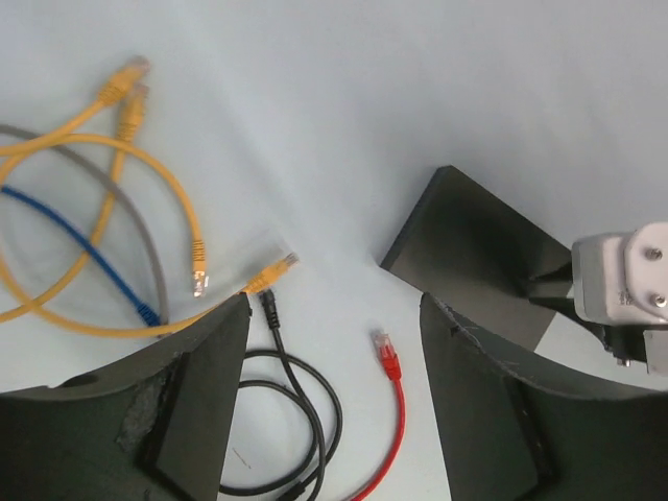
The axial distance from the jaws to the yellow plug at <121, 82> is 191 mm.
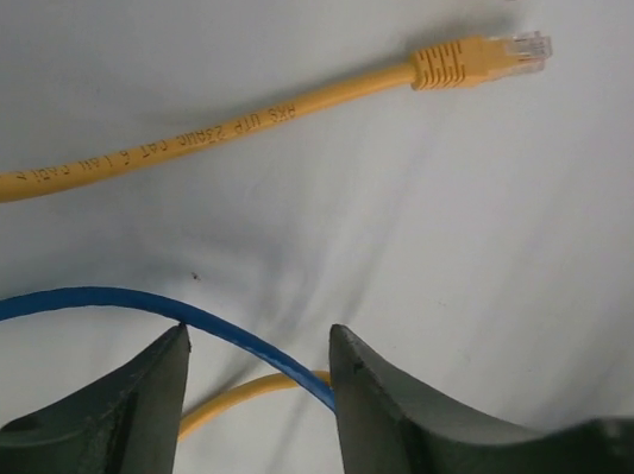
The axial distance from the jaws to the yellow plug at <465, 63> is 56 mm.
